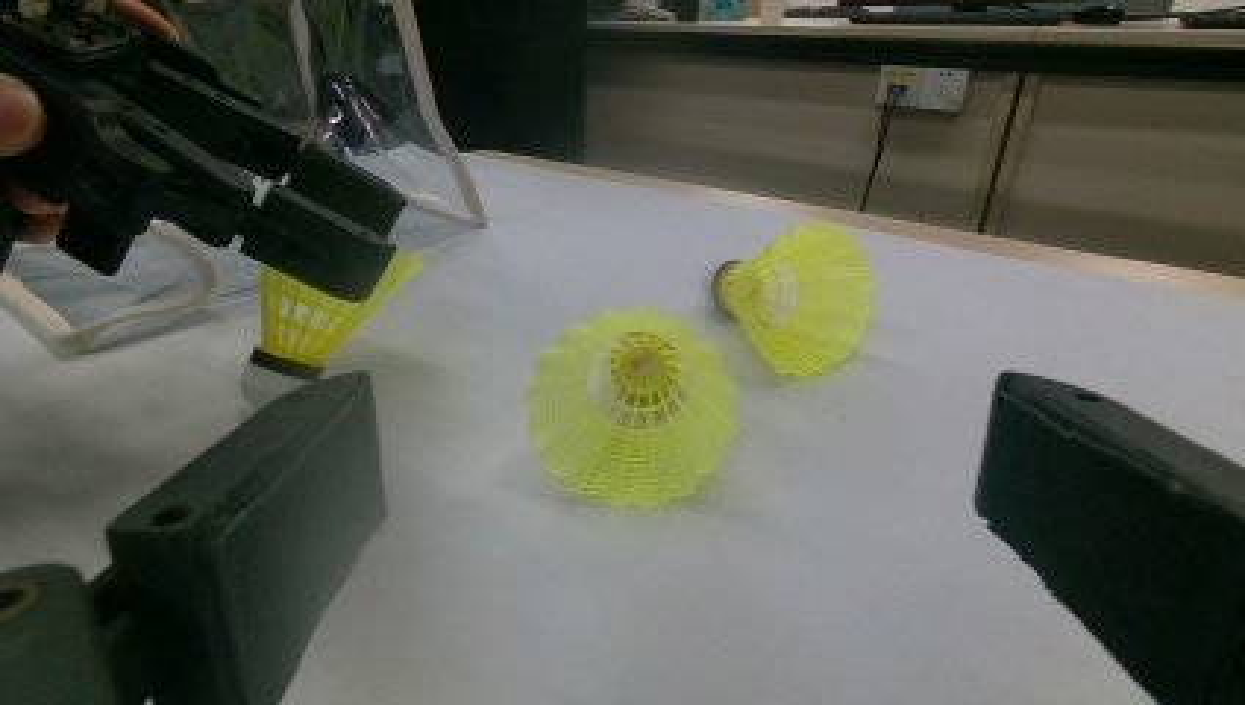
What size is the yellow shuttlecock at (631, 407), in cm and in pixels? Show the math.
Real size ≈ 6.4 cm
Edges: (530, 415), (732, 400)
Size in the image = √((732 - 530)² + (415 - 400)²) = 203 px
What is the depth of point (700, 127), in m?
1.657
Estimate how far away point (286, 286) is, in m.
0.235
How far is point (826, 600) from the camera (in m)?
0.172
